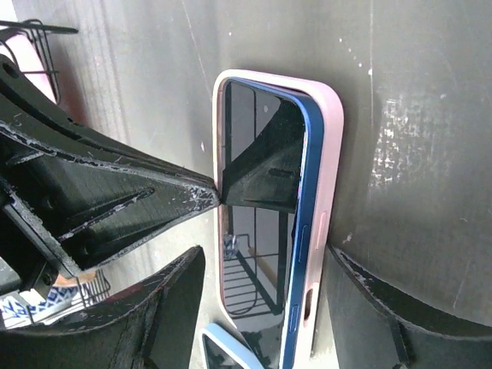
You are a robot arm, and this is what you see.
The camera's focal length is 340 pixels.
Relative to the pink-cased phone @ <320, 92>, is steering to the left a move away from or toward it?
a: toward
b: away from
b
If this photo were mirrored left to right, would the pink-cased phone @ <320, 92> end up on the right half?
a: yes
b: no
b
